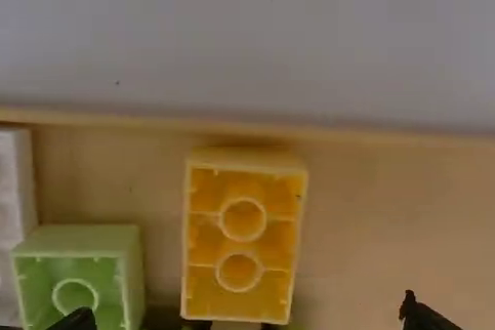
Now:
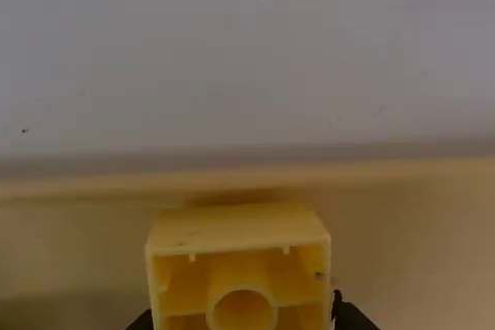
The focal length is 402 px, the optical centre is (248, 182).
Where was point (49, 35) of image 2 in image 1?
[140, 20]
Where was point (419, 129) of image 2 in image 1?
[394, 114]
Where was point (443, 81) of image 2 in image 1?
[415, 81]
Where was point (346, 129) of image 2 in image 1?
[340, 108]
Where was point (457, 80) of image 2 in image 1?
[426, 81]
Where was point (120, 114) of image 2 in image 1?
[181, 80]
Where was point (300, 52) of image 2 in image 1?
[313, 50]
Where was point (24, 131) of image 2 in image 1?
[115, 83]
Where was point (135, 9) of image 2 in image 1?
[201, 8]
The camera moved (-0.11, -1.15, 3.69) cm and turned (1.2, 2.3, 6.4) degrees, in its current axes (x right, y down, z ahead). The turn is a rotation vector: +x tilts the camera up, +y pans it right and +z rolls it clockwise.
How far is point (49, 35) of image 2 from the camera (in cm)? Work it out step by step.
Match in image 1: (140, 20)
Lens distortion: small
With the camera's turn undone = (140, 20) rotated by (-1.2, -2.3, -6.4) degrees = (106, 42)
Shift in x = 106 - 49 = 57 px
Pixels from centre = 106 - 248 = -142 px
Depth = (focal length × move right - pixels from centre × move ahead) / shift = (402 × (-0.11) - (-142) × 3.69) / 57 = (-44.22 - (-523.98)) / 57 = 479.76 / 57 = 8.4 cm
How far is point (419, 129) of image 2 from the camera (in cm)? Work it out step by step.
Match in image 1: (394, 114)
Lens distortion: small
With the camera's turn undone = (394, 114) rotated by (-1.2, -2.3, -6.4) degrees = (368, 109)
Shift in x = 368 - 419 = -51 px
Pixels from centre = 368 - 248 = 120 px
Depth = (focal length × move right - pixels from centre × move ahead) / shift = (402 × (-0.11) - 120 × 3.69) / (-51) = (-44.22 - 442.8) / (-51) = -487.02 / (-51) = 9.5 cm
